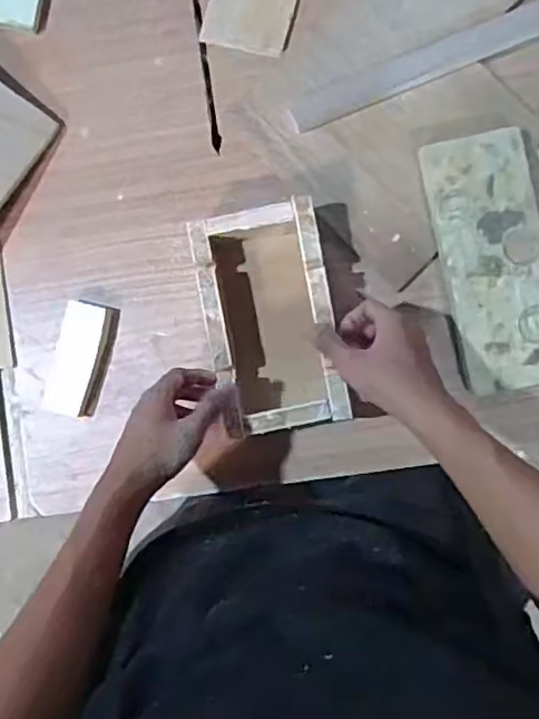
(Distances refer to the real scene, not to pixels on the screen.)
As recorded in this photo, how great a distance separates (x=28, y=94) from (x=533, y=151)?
1.648 feet

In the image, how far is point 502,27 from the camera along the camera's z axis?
0.630 meters

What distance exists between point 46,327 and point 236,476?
24.3 centimetres

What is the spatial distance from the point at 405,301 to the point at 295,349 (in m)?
0.120

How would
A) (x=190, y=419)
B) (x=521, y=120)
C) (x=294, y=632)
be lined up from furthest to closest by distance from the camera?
1. (x=521, y=120)
2. (x=190, y=419)
3. (x=294, y=632)

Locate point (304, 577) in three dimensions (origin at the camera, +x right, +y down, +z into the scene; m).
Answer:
(0.023, 0.141, 0.424)

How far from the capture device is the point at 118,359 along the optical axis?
2.167 ft

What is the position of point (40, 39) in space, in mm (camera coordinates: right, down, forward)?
(-234, -327, 667)

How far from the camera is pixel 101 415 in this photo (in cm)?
65.8

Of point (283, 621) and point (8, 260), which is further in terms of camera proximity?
point (8, 260)

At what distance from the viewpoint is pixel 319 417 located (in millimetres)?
592

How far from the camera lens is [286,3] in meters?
0.657

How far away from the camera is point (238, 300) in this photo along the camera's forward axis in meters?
0.650

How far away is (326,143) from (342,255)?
11.1cm

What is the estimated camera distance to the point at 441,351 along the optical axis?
2.130 feet

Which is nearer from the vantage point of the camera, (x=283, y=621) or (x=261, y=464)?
(x=283, y=621)

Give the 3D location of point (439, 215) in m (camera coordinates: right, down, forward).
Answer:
(0.159, -0.134, 0.616)

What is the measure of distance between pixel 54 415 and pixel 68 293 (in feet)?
0.403

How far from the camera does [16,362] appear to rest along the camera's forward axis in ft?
2.181

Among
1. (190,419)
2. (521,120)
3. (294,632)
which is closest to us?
(294,632)

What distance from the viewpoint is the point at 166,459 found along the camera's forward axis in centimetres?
52.0

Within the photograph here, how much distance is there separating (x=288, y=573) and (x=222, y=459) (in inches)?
9.24
